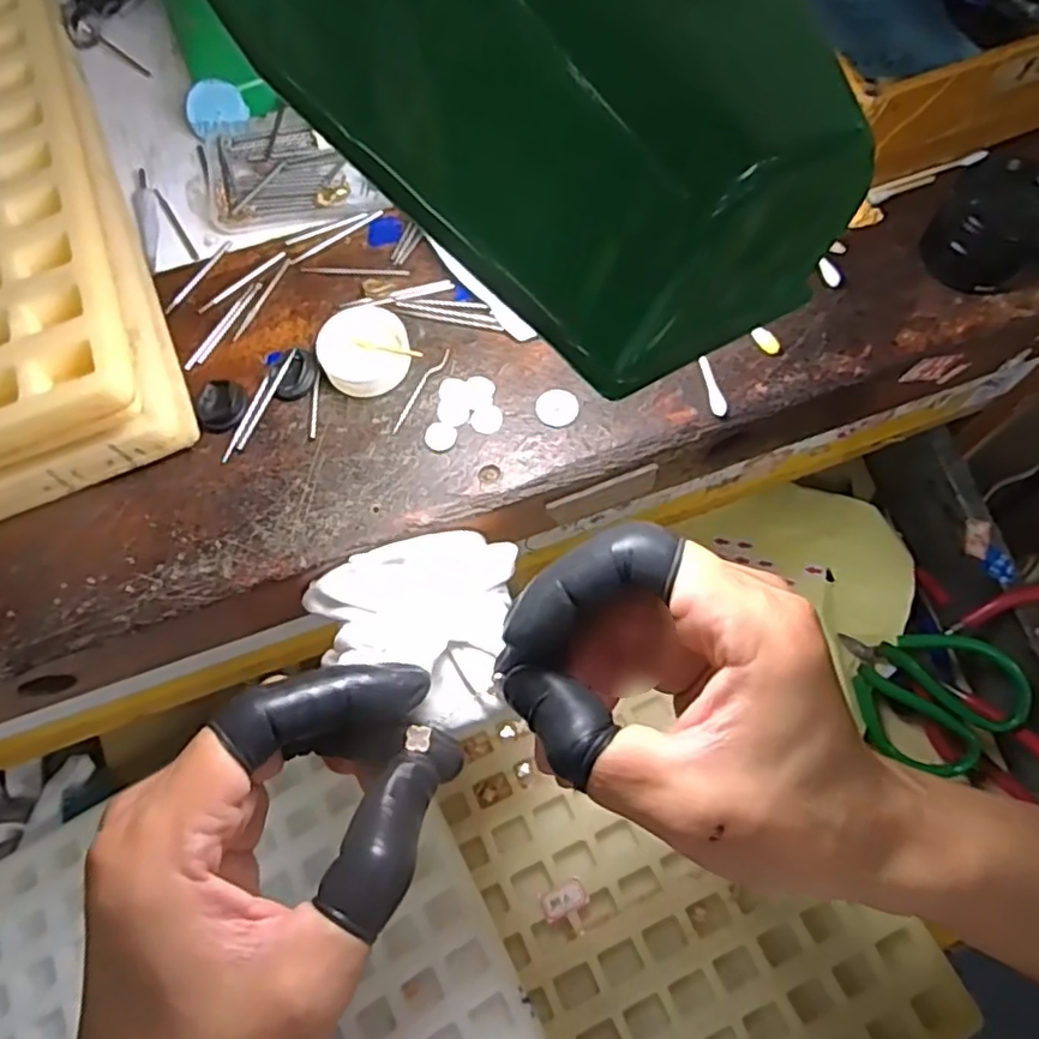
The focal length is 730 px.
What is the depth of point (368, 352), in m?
0.27
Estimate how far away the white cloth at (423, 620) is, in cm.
25.0
